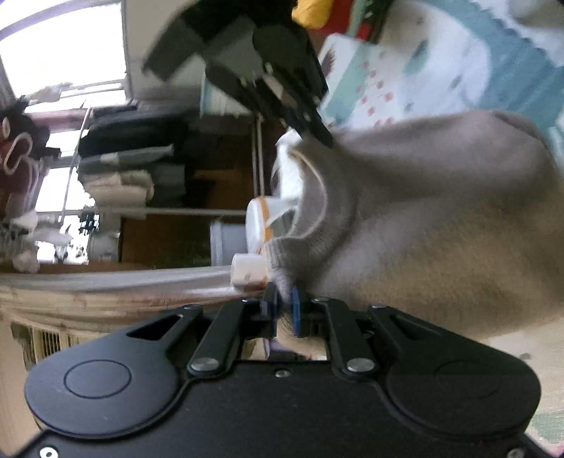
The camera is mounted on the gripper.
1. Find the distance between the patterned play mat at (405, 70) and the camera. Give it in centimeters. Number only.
45.5
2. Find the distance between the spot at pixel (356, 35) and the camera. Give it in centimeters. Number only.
50.2
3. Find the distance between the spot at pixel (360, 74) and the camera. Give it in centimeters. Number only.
61.8
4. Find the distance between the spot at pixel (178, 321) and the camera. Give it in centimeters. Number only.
8.0
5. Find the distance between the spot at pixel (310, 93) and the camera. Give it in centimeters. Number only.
19.9
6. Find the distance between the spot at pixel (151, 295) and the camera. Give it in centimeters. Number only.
117.7
